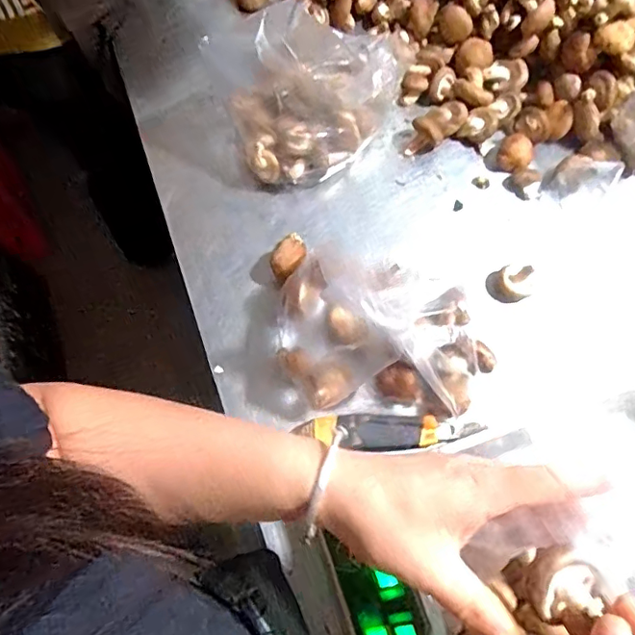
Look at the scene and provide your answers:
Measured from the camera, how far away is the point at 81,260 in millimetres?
1640

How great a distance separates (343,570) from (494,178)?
47.6 cm

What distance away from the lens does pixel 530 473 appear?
0.258 meters

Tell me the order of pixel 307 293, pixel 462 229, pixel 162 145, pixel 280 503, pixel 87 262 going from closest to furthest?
1. pixel 280 503
2. pixel 307 293
3. pixel 462 229
4. pixel 162 145
5. pixel 87 262

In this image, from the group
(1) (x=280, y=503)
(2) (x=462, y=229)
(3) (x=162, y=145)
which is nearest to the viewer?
(1) (x=280, y=503)

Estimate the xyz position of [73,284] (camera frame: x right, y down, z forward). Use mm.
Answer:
(-774, -105, 1698)

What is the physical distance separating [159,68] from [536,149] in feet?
1.699

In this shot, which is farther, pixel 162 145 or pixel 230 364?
pixel 162 145

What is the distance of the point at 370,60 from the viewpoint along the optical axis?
0.617m

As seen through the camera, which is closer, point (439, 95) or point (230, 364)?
point (230, 364)

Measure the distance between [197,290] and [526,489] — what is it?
0.462 meters

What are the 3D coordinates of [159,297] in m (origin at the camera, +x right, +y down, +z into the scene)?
(-0.527, -0.066, 1.783)

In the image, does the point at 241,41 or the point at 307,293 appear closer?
the point at 307,293

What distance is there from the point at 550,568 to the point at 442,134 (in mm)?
517

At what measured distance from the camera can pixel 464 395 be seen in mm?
525

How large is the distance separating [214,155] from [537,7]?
42.7 centimetres

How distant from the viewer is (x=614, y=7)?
592mm

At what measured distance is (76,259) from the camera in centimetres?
162.8

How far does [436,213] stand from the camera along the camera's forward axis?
642mm

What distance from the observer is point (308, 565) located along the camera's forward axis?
519mm

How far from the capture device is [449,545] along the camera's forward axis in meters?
0.263

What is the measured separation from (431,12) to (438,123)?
0.147 m

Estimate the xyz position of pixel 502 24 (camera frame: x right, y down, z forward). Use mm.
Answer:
(225, -355, 649)
